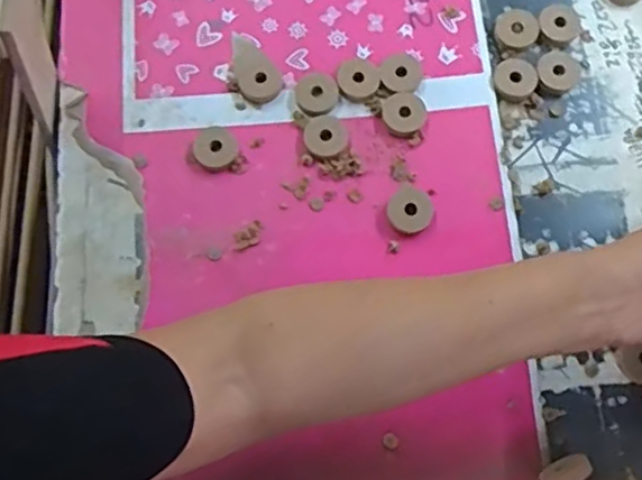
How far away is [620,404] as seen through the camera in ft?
1.628

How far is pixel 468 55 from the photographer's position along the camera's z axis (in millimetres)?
563

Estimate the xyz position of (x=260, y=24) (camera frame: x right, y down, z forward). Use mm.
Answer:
(-51, -182, 574)

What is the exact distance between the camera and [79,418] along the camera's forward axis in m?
0.312

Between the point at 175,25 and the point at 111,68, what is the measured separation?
0.065 meters

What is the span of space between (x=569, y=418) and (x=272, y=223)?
0.863ft

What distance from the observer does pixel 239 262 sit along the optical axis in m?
0.522

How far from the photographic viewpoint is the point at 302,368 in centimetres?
36.7

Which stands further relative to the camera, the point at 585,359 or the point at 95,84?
the point at 95,84

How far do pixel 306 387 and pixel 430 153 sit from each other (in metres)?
0.247

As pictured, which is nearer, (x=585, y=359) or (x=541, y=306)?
(x=541, y=306)

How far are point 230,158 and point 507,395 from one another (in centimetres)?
27.8

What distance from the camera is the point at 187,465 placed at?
359mm

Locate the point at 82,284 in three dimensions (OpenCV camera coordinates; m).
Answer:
(-0.181, 0.034, 0.518)

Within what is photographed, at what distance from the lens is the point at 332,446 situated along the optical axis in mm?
488

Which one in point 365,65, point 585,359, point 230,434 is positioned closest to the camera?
point 230,434

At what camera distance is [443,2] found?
1.896 feet

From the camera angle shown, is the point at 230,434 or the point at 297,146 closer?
the point at 230,434

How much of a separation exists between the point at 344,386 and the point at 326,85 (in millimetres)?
274

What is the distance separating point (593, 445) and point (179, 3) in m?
0.480

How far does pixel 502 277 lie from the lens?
39.4 cm

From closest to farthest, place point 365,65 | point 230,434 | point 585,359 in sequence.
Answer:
point 230,434 < point 585,359 < point 365,65

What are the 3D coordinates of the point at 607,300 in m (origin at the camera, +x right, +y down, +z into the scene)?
(0.166, 0.035, 0.395)
